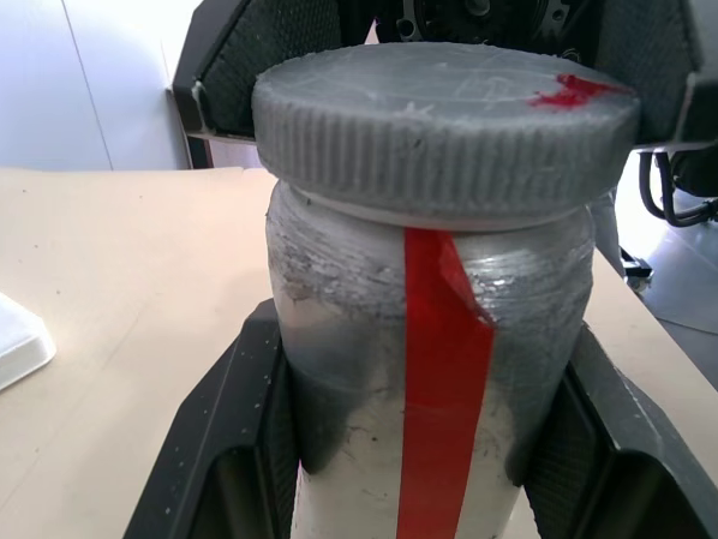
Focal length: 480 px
Quick one: the spot at pixel (492, 12) or the spot at pixel (536, 504), which is farther out from the camera?
The spot at pixel (492, 12) is deeper.

Does the jar located at (431, 383) lie beyond 6 inches of the camera?
No

Can you tell me whether the spot at pixel (269, 70) or the spot at pixel (417, 5) is closer to the camera?
Looks like the spot at pixel (269, 70).

For this image, determine the depth of the spot at pixel (78, 364). I need it in inches.
Looks like 12.5 inches.

What's the distance to the spot at pixel (305, 21) from the camera position, in inches?
About 2.9 inches from the camera.

Depth estimate for the spot at pixel (84, 149), please. I need it in inches.
Estimated at 31.7 inches.

Let me check the distance from the spot at pixel (536, 504) to the jar located at (431, 383). I need it in inches.
My estimate is 1.3 inches.

